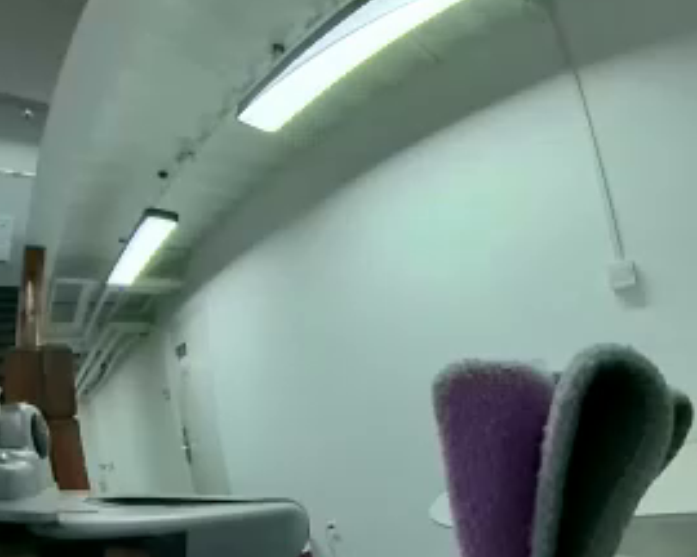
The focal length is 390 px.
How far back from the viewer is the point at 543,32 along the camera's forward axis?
1.405m

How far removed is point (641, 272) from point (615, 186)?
0.311 meters

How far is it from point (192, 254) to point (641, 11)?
11.962 ft

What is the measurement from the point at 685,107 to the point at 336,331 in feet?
5.833

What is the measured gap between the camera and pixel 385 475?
5.607 feet

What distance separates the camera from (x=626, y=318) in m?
0.987

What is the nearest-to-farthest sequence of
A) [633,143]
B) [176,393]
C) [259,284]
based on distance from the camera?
[633,143] → [259,284] → [176,393]

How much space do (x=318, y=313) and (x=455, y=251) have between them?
2.940ft

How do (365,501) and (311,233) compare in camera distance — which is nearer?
(365,501)

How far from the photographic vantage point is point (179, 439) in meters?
3.812

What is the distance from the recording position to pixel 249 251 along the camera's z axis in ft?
9.463

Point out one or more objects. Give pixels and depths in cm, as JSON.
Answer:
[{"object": "cloth", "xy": [491, 547], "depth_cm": 6.7}]

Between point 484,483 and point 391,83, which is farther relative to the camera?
point 391,83

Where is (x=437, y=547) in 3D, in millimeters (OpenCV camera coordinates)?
(295, 1167, 1456)

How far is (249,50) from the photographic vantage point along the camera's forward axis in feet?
5.948

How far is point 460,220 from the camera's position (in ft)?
5.091

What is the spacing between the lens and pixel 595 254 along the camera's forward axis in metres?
1.102

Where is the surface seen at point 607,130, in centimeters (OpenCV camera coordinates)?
(82.0, -56.1, 113.2)
